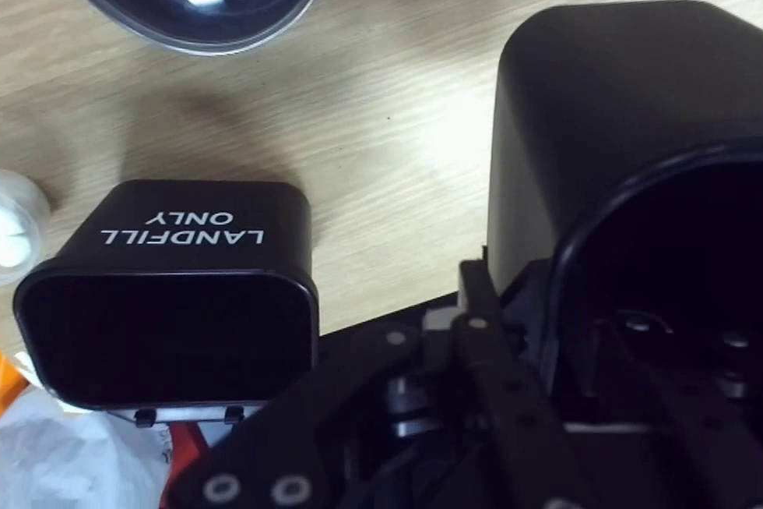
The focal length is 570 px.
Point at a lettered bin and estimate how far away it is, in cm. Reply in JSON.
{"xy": [167, 309], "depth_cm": 49.8}
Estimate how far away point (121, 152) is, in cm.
48.2
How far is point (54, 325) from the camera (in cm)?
40.0
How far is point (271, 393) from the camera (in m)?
0.427
